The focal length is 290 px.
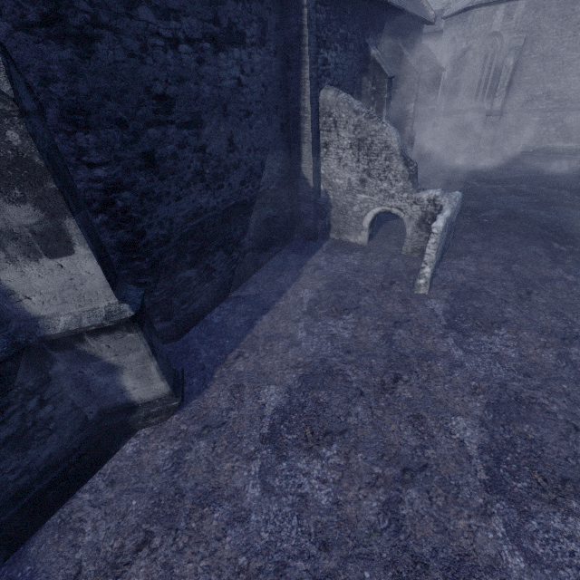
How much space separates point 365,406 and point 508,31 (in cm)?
2308

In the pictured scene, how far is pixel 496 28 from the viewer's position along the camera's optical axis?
16.8 meters

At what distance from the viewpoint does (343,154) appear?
906 cm

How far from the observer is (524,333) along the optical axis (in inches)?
249

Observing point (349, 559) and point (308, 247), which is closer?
point (349, 559)

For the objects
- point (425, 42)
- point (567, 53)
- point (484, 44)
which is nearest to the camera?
point (567, 53)

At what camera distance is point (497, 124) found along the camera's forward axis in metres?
17.8

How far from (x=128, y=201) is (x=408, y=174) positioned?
7.21 metres

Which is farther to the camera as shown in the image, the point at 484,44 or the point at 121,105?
the point at 484,44

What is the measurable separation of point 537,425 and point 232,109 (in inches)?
338

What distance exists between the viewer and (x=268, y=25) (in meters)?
7.09

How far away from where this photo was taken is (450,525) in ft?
12.4

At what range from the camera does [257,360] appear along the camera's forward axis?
20.8 feet

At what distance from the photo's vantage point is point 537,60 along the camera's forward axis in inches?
642

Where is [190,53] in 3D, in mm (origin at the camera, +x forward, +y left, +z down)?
(5543, 1897, -4530)

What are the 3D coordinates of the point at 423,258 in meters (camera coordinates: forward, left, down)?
(7.51, -3.46, -0.81)

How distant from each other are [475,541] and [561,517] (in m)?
1.22

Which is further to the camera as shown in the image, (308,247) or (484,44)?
(484,44)

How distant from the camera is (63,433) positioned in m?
4.44

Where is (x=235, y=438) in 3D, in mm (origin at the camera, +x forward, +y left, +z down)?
(4949, 936, 2529)

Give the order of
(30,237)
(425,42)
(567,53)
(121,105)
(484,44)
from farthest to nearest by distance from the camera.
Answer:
(425,42)
(484,44)
(567,53)
(121,105)
(30,237)

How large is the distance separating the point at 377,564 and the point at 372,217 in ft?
28.1

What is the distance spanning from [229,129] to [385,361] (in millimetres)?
6313
